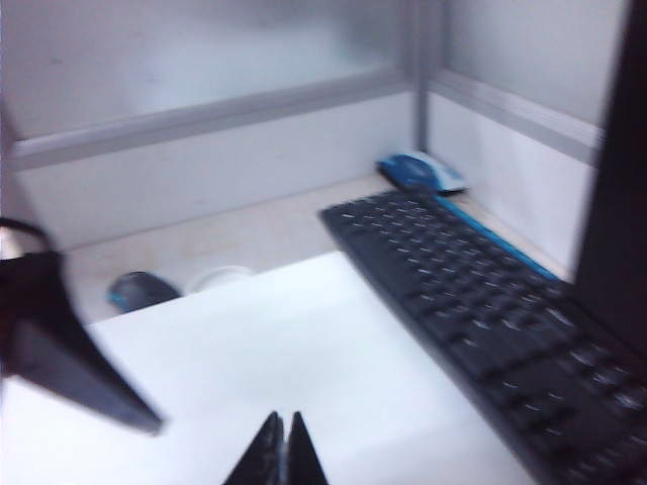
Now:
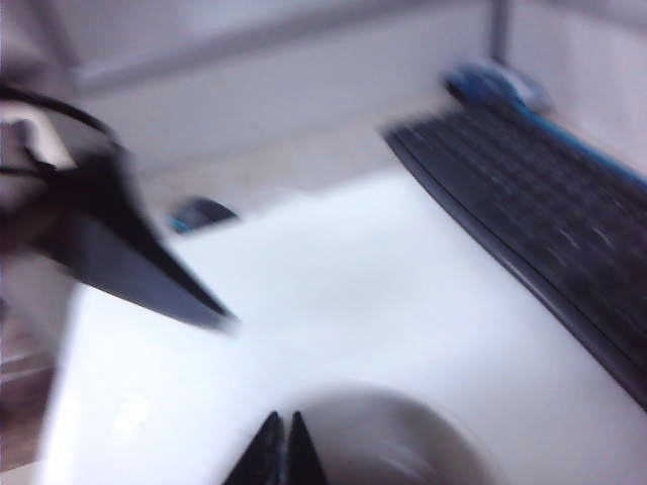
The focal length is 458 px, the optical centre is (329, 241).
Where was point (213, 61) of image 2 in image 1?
[160, 141]
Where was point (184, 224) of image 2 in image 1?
[124, 298]
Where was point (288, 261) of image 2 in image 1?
[223, 339]
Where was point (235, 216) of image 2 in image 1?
[173, 293]
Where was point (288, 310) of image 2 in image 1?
[221, 390]
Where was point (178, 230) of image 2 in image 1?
[118, 305]
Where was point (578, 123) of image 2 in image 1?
[491, 209]
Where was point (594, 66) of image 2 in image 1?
[501, 161]
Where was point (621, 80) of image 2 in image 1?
[523, 175]
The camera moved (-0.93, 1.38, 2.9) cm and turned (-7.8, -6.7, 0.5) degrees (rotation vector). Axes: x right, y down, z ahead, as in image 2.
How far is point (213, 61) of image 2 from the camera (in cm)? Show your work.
Match in image 1: (160, 141)
Lens distortion: small
With the camera's turn undone = (160, 141) rotated by (7.8, 6.7, -0.5) degrees = (212, 79)
Shift in y = 79 - 61 = 18 px
Pixels from centre = 79 - 241 = -162 px
Depth = (focal length * move down - pixels from centre * move ahead) / shift = (458 * 1.38 - (-162) * 2.9) / 18 = (632.04 - (-469.8)) / 18 = 1101.84 / 18 = 61.2 cm
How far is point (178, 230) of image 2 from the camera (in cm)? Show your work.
Match in image 1: (118, 305)
Lens distortion: small
With the camera's turn undone = (118, 305) rotated by (7.8, 6.7, -0.5) degrees = (182, 242)
Shift in y = 242 - 230 = 12 px
Pixels from centre = 242 - 241 = 1 px
Depth = (focal length * move down - pixels from centre * move ahead) / shift = (458 * 1.38 - 1 * 2.9) / 12 = (632.04 - 2.9) / 12 = 629.14 / 12 = 52.4 cm
